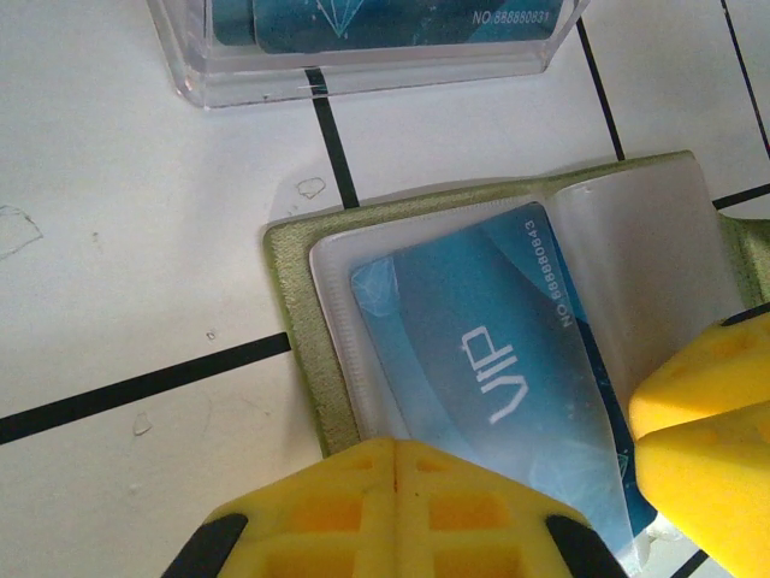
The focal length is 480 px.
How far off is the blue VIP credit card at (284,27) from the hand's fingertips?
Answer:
8.8 centimetres.
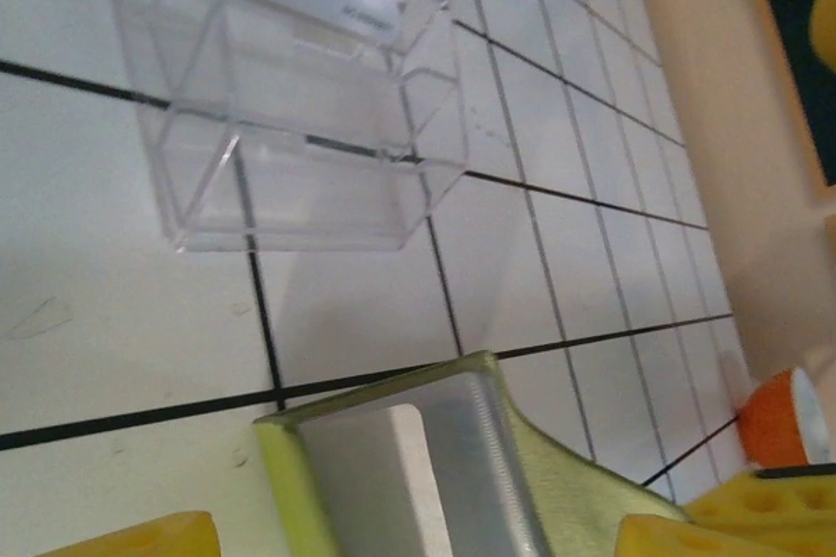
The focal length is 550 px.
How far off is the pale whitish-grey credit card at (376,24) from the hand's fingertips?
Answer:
19.2 centimetres.
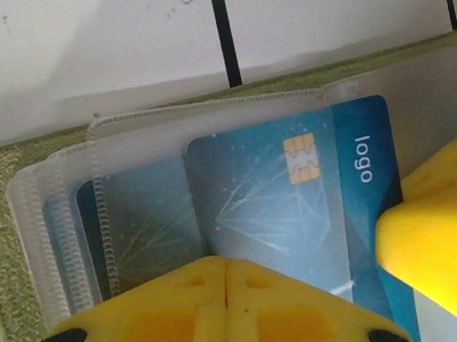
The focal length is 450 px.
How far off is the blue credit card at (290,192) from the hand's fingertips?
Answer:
2.5 centimetres.
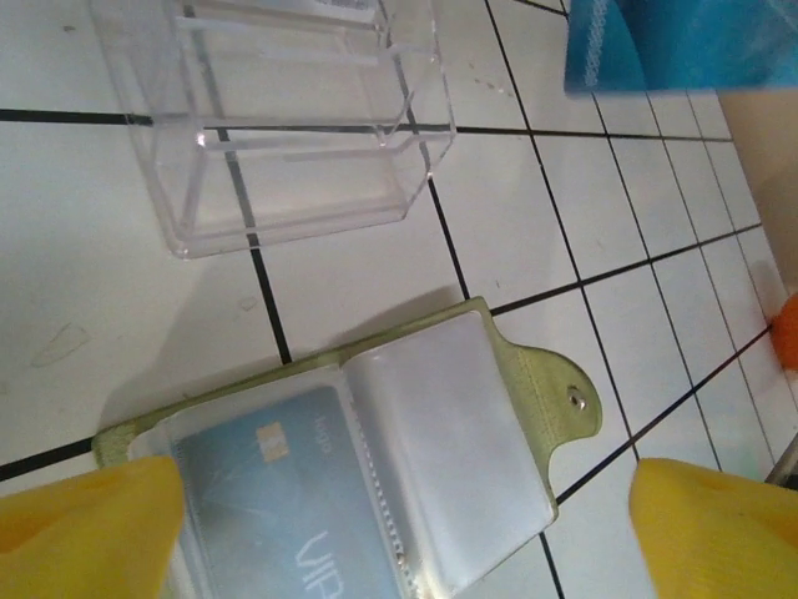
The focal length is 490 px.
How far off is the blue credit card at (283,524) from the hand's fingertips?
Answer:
7.8 centimetres.
